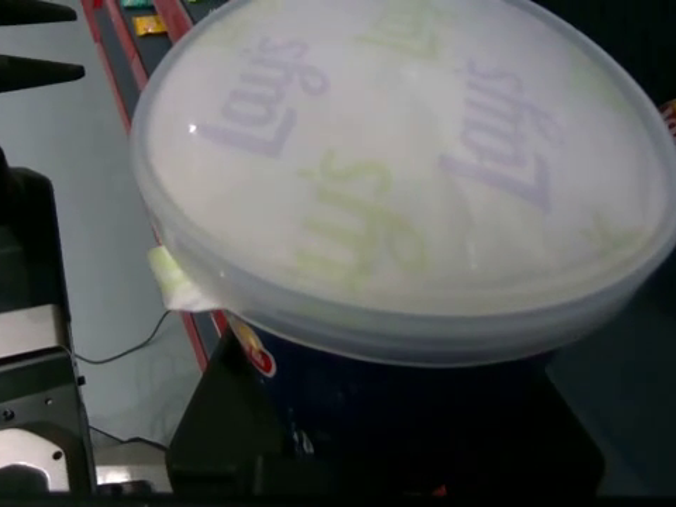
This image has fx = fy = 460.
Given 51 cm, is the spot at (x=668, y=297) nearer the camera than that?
yes

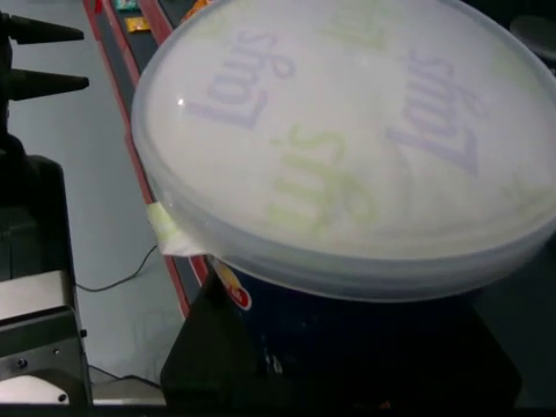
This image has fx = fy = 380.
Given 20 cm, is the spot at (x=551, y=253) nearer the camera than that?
no

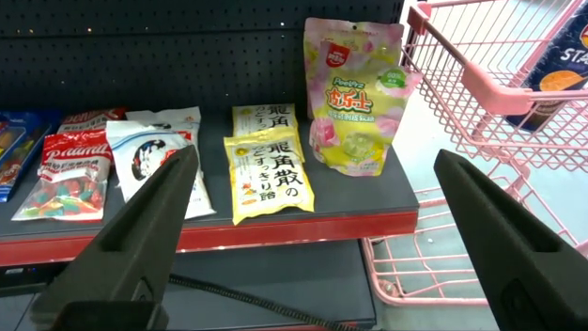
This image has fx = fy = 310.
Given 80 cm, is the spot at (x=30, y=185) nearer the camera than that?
yes

